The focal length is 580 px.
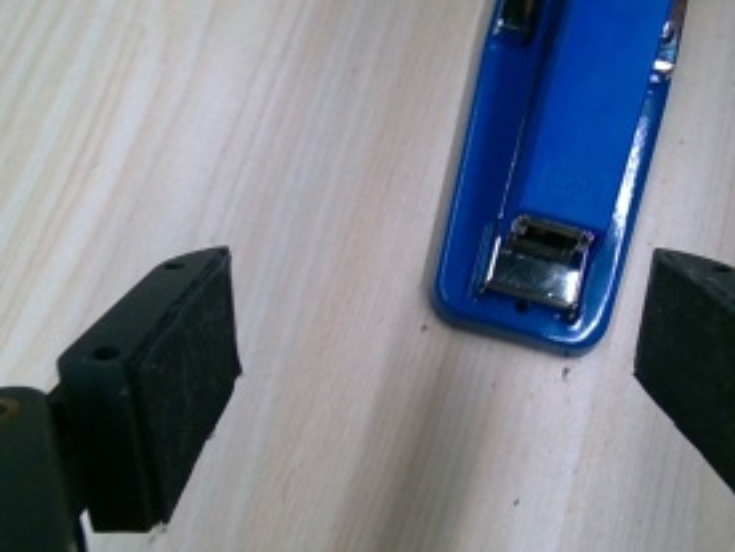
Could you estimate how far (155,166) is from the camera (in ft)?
0.587

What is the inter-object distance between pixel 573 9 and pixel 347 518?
14.0 cm

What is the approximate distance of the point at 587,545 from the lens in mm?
146

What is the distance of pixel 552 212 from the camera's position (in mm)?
134

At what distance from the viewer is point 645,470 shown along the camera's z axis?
150 millimetres

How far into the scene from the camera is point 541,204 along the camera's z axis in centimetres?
13.4

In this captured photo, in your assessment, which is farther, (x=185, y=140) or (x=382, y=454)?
(x=185, y=140)

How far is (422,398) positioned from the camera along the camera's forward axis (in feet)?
0.517

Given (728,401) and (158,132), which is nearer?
(728,401)

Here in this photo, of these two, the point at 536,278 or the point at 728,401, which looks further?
the point at 536,278

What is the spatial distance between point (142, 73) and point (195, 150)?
1.29 inches

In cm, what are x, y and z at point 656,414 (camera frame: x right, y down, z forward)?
(7.9, 3.8, 15.3)

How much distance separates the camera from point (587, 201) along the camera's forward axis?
13.3 centimetres

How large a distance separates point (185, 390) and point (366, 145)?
112 mm

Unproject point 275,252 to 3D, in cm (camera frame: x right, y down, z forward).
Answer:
(-2.6, -0.7, 17.0)

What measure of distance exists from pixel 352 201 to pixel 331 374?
2.01 inches

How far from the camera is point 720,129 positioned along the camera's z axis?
0.173 metres
